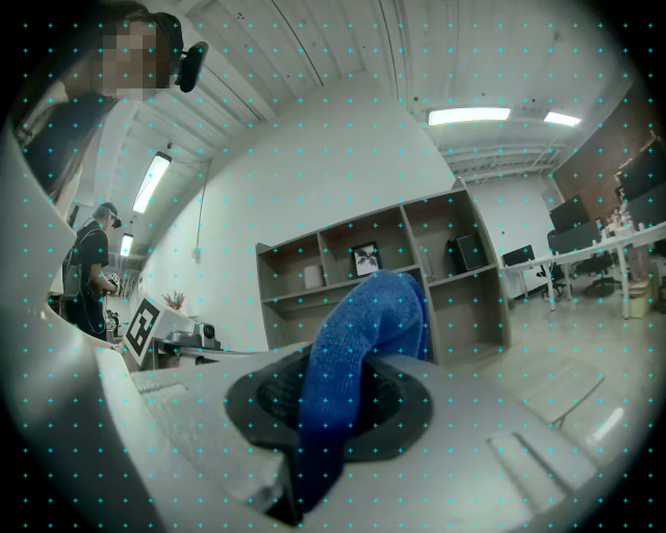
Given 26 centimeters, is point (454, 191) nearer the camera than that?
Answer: No.
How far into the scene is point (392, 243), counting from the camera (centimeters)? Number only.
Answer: 61.0
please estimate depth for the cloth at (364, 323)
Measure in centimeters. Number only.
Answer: 7.9
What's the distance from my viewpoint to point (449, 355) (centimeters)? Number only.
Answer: 44.3
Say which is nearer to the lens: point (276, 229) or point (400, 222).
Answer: point (400, 222)
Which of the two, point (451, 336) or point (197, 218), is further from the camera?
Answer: point (197, 218)
